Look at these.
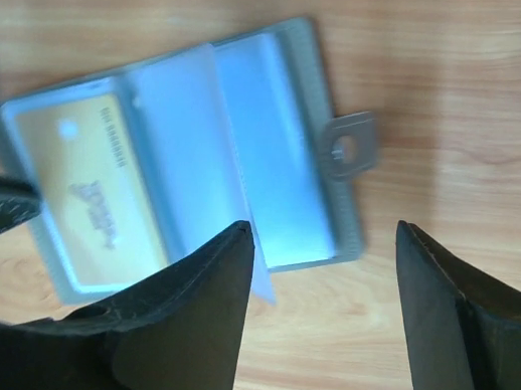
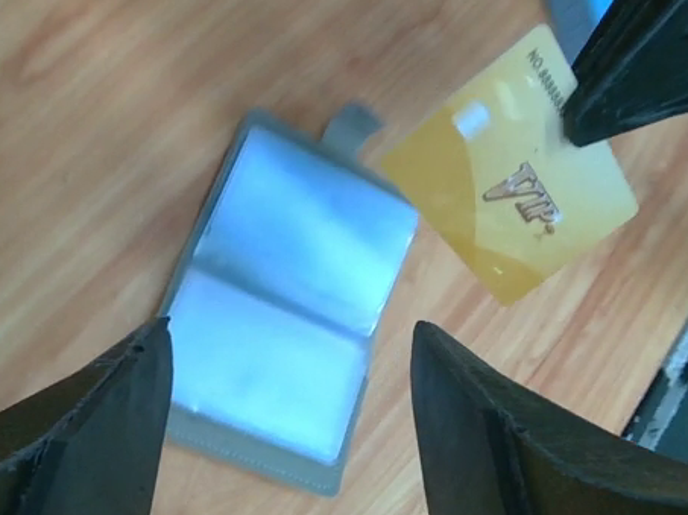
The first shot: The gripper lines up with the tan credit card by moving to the left.
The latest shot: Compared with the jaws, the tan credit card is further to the right in the image.
